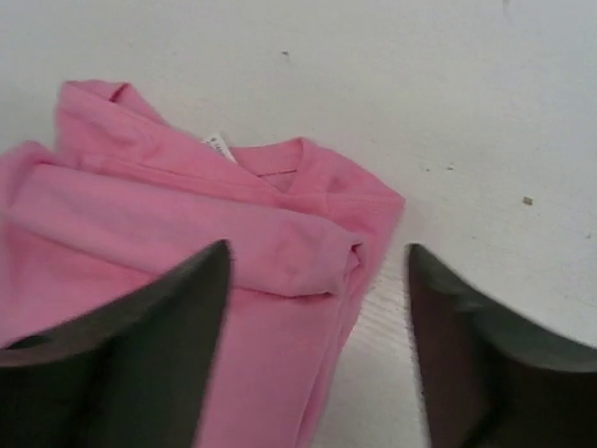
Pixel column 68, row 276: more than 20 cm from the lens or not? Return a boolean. true
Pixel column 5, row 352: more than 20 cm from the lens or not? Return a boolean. false
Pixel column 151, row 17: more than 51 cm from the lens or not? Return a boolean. false
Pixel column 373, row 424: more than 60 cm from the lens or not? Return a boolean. false
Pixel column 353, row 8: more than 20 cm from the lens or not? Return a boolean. true
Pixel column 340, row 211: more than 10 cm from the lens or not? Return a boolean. true
